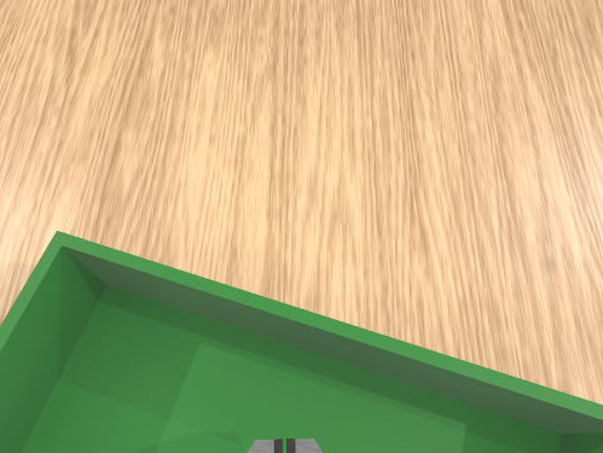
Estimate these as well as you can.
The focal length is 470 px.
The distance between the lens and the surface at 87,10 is 24.6 centimeters.
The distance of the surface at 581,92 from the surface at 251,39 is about 16.7 centimeters.
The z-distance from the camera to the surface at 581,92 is 23.2 centimeters.
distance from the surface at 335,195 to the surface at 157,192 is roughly 7.7 centimeters
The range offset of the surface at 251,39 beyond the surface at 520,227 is 4.0 centimeters.
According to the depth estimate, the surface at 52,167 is 20.6 centimeters from the camera.
